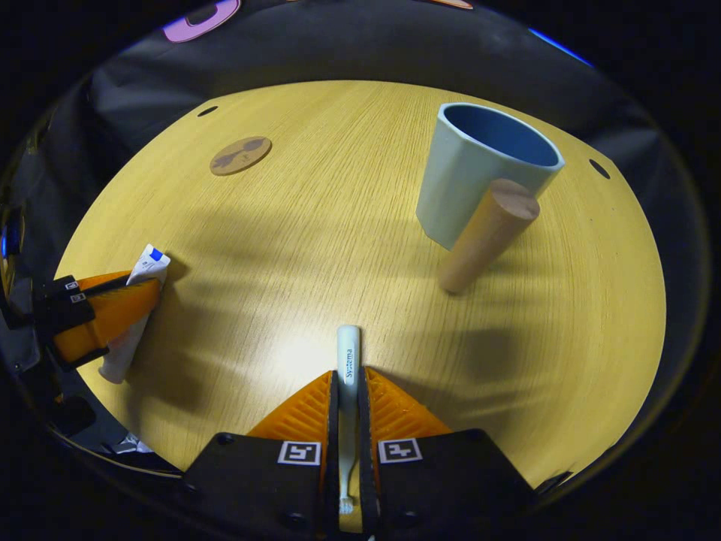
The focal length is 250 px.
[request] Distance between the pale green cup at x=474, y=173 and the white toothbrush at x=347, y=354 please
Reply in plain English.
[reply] Looks like 5.4 in.
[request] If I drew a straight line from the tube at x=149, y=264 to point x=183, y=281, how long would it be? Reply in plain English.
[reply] Best guess: 1.5 in.
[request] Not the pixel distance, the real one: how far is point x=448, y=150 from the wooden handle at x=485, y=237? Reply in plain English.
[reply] 2.3 in or so.
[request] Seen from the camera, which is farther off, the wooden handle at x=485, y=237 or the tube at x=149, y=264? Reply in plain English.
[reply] The tube, it's more distant.
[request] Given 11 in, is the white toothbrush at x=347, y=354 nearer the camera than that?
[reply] yes
